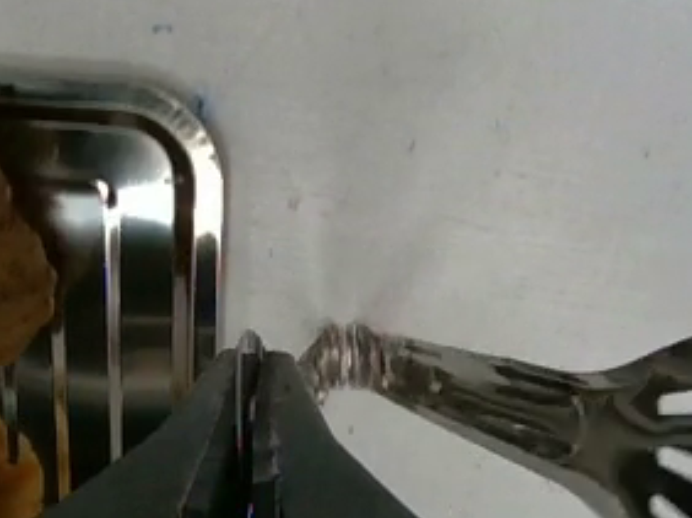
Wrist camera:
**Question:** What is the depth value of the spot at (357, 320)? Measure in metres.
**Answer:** 0.374 m.

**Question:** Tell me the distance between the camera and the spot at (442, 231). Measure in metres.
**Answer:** 0.359 m.

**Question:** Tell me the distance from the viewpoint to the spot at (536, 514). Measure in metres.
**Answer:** 0.405 m.

